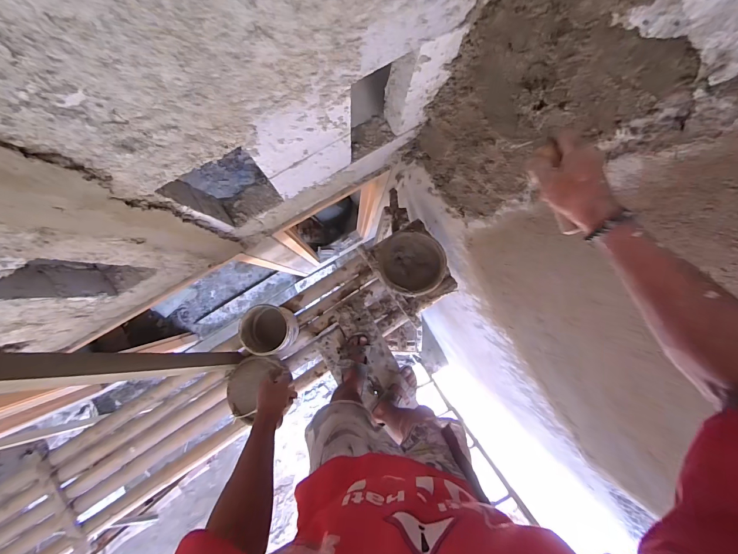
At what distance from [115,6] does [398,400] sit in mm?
1273

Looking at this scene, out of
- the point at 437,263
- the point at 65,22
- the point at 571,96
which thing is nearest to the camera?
the point at 65,22

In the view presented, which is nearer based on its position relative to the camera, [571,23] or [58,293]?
[571,23]

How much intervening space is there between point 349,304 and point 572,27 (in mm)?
1107

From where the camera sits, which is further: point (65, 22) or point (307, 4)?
point (307, 4)

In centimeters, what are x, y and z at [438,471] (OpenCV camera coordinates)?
(13.2, 37.0, 64.1)

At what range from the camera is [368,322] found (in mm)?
1373

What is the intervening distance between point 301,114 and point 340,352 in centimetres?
94.0

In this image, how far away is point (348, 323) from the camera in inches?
54.58

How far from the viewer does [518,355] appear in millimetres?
1375

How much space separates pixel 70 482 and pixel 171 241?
1.417 metres

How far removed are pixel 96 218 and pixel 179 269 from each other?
563 mm

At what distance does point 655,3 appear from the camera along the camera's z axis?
383mm

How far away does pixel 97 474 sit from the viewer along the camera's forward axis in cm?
145.1

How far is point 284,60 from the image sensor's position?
1.520 feet

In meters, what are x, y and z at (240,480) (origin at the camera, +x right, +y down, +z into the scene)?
(-0.197, 0.314, 0.518)

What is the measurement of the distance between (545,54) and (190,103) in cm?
53.8

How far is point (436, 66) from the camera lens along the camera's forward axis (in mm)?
727

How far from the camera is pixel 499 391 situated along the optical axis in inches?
78.17

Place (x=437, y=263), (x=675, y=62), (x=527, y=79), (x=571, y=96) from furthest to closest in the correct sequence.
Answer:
1. (x=437, y=263)
2. (x=527, y=79)
3. (x=571, y=96)
4. (x=675, y=62)

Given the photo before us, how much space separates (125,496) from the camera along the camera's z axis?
1.461 metres

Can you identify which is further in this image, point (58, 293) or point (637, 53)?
point (58, 293)

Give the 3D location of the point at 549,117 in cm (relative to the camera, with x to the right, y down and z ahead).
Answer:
(31.7, -28.0, 59.2)
